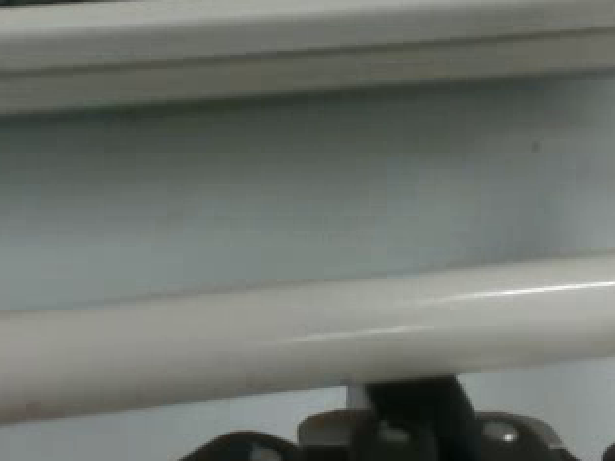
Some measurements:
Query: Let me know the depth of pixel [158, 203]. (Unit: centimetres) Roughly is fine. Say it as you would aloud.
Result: Forty-two centimetres.
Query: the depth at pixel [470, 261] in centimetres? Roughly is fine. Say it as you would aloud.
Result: Forty-two centimetres.
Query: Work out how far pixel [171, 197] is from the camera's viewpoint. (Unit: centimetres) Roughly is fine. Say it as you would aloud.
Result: Forty-two centimetres.
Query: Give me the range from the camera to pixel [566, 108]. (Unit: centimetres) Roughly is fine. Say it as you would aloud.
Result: Forty-seven centimetres.
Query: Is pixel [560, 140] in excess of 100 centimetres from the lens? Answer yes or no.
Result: No.
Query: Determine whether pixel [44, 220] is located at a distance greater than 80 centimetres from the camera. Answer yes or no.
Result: No.
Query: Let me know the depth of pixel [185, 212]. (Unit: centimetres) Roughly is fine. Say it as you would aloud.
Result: Forty-two centimetres.
